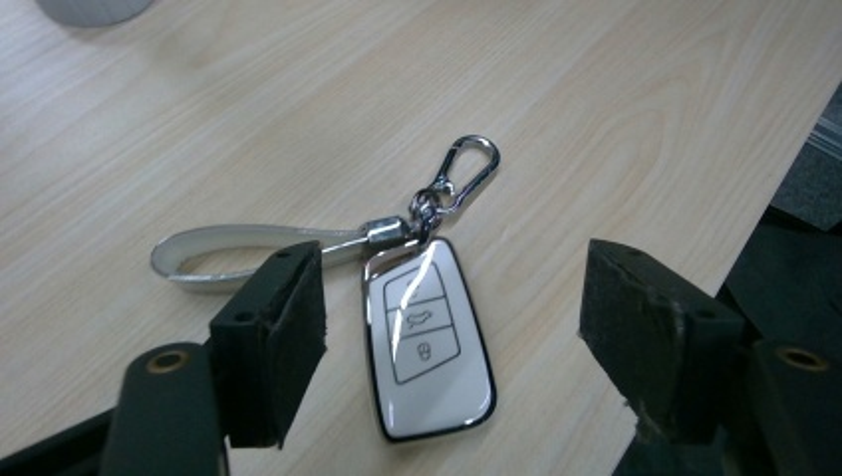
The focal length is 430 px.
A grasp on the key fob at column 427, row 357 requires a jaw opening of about 0.037m.
